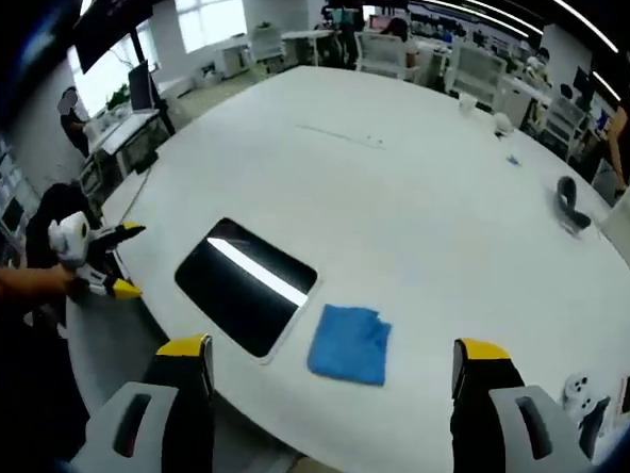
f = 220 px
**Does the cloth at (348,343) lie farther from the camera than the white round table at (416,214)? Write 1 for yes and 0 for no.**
0

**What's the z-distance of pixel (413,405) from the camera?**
8.5 inches

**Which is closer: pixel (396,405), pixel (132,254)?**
pixel (396,405)

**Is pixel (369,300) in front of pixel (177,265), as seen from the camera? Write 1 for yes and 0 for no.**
1

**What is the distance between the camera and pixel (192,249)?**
15.0 inches

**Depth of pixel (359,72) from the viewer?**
34.7 inches

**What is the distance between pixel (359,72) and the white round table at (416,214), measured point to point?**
36.2 inches

